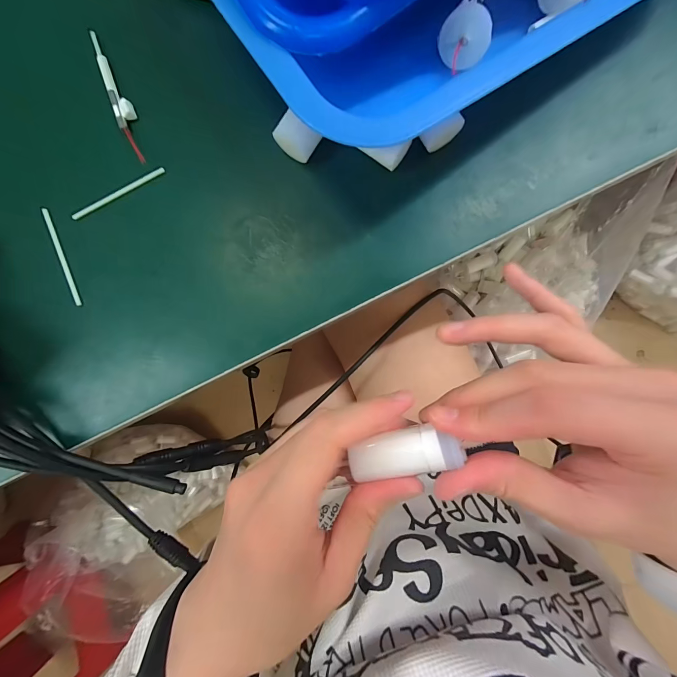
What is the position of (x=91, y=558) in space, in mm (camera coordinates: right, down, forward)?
(-579, 515, 749)

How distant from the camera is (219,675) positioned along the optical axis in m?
0.133

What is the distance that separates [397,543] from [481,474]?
18.7cm

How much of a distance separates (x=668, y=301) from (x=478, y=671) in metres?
0.853

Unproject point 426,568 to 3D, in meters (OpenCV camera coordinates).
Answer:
(0.071, 0.184, 0.255)

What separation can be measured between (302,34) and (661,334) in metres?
1.120

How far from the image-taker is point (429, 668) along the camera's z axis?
6.75 inches

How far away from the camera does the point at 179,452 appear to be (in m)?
0.227

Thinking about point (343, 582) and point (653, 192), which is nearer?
point (343, 582)

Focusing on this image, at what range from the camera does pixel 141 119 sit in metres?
0.185

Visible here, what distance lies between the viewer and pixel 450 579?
250mm

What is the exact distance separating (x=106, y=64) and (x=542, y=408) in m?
0.284

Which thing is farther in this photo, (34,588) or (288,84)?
(34,588)

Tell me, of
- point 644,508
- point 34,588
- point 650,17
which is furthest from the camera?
point 34,588

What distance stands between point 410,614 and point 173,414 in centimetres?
88.2

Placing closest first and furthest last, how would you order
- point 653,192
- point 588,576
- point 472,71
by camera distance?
point 472,71, point 588,576, point 653,192

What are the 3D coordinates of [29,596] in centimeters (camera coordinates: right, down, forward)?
(-61.6, 51.5, 63.7)

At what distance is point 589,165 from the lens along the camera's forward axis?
16.5 cm

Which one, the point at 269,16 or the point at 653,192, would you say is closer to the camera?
the point at 269,16

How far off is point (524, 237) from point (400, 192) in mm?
428

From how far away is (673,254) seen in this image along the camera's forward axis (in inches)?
24.93

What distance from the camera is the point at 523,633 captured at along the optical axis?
0.191 m

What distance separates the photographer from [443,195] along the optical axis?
18.4cm
